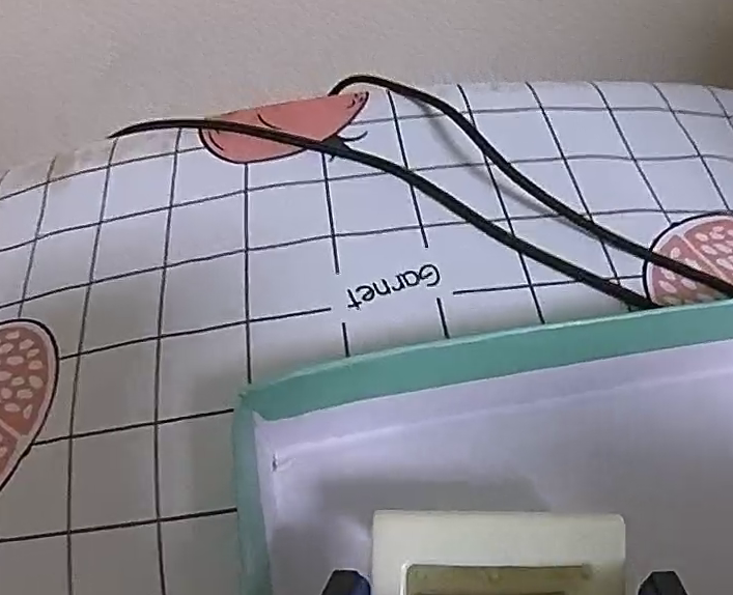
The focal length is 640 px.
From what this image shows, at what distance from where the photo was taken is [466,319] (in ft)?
0.670

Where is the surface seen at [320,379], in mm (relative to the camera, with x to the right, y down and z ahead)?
(-12, 21, 167)

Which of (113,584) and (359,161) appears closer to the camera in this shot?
(113,584)

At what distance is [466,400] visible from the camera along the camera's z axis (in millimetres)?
175

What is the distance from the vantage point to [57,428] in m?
0.184

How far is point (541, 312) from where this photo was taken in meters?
0.204

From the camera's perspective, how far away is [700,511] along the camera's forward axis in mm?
149

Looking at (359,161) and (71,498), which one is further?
(359,161)

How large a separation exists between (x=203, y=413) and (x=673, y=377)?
5.63 inches

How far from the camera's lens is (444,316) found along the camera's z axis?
8.09 inches

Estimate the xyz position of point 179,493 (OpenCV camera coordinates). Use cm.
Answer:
(-5.5, 5.3, 17.2)

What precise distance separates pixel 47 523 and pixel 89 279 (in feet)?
0.293

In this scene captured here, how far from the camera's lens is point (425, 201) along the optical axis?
9.33 inches

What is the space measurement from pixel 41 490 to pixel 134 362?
51 millimetres

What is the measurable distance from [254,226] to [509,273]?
93mm

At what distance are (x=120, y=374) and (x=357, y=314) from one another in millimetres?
80

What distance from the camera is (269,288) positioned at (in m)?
0.214

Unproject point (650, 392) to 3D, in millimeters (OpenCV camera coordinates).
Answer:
(84, 27, 174)

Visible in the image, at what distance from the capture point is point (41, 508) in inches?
6.61

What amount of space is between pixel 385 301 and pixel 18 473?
133 millimetres
